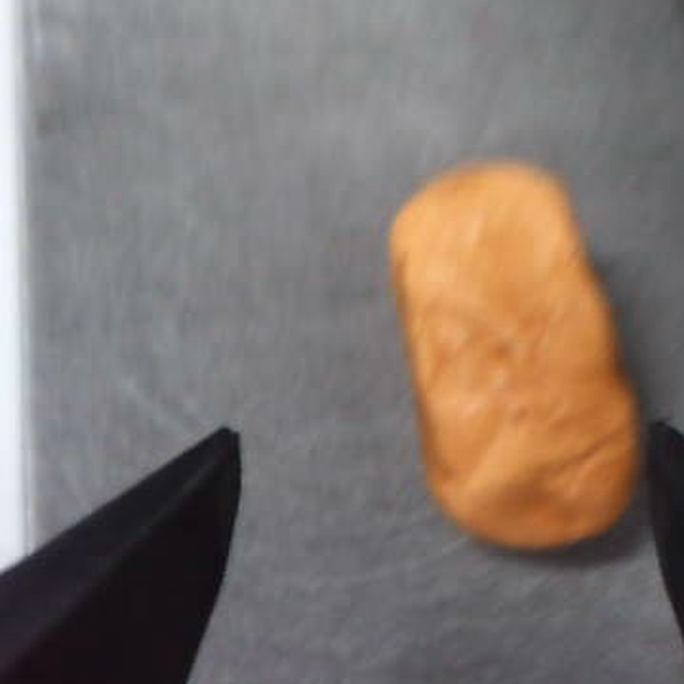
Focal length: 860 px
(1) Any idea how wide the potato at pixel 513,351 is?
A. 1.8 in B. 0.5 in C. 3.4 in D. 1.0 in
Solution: A
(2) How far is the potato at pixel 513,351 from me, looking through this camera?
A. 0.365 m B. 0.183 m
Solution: B
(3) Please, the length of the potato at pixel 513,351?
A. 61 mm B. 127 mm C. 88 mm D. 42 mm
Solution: C
